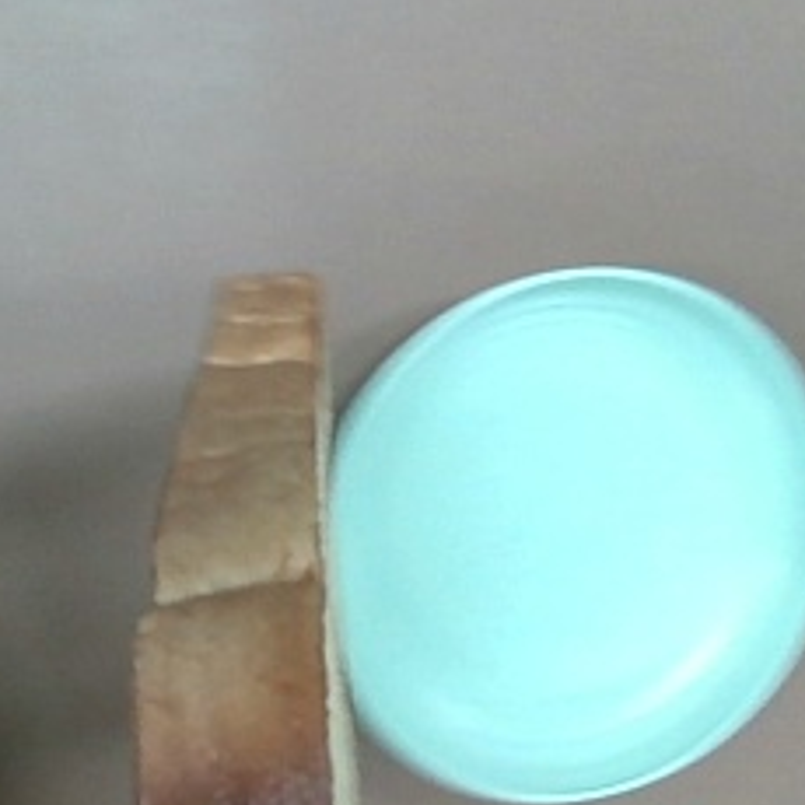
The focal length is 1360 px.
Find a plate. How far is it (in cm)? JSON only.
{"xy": [586, 481], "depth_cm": 50.4}
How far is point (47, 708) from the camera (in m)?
0.49
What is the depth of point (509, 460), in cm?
49.5
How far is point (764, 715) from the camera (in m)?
0.55
